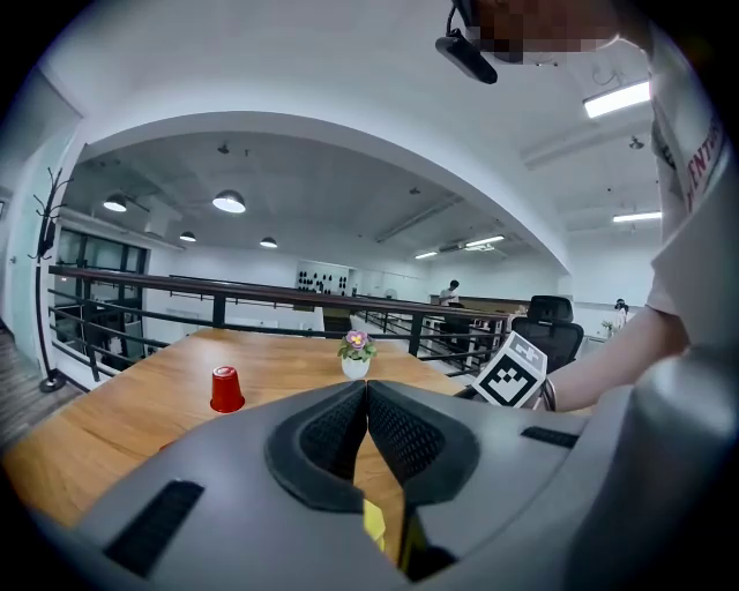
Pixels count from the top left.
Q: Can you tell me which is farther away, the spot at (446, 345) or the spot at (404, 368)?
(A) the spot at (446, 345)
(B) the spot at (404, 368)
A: A
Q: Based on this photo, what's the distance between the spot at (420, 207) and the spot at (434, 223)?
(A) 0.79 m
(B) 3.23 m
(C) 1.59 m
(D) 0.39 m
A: A
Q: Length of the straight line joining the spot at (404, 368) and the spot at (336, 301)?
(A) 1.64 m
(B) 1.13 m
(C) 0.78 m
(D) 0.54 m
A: D
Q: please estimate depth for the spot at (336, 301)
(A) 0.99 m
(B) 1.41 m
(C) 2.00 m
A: A
